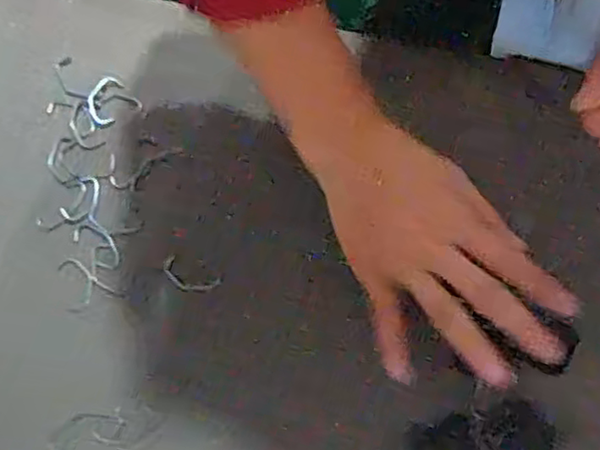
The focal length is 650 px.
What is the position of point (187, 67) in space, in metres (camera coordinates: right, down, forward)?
(-0.071, -0.107, 0.445)

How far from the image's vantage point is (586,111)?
1.085ft

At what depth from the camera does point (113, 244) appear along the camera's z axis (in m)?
0.42

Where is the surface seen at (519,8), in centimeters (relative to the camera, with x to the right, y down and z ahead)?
(12.3, -12.1, 34.5)

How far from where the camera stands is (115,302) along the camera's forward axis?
409 mm

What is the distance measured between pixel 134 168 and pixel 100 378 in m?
0.13

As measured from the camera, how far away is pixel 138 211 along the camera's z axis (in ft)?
1.40

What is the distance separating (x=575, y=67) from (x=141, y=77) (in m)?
0.28

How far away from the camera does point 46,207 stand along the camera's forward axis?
435 mm

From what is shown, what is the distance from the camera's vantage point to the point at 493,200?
35.5 cm

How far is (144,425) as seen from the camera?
15.42 inches

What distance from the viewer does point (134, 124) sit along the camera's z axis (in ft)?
1.46

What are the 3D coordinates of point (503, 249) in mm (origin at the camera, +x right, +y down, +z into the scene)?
(114, 12, 347)

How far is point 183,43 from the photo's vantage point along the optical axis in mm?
448
